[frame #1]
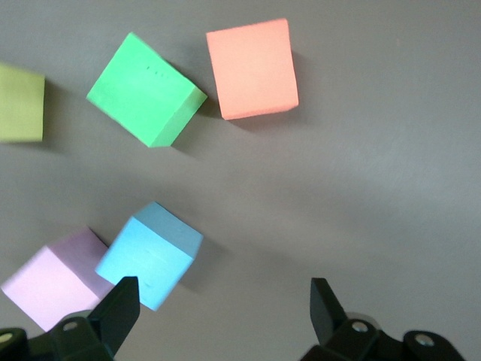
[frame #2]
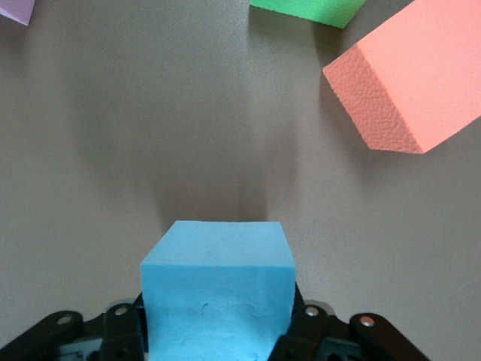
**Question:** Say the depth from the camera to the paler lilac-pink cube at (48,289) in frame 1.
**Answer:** Roughly 24.6 cm.

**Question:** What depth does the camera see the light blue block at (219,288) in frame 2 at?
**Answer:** Roughly 10.7 cm.

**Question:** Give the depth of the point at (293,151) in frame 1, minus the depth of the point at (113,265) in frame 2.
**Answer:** 8.1 cm.

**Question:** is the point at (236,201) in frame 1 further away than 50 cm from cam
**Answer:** No.

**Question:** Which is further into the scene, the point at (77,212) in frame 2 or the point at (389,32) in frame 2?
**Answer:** The point at (77,212) in frame 2.

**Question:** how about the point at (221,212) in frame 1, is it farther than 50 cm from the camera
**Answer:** No.

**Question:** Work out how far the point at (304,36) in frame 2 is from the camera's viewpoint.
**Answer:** Roughly 18.1 cm.

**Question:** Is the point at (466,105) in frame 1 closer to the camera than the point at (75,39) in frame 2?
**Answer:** No.

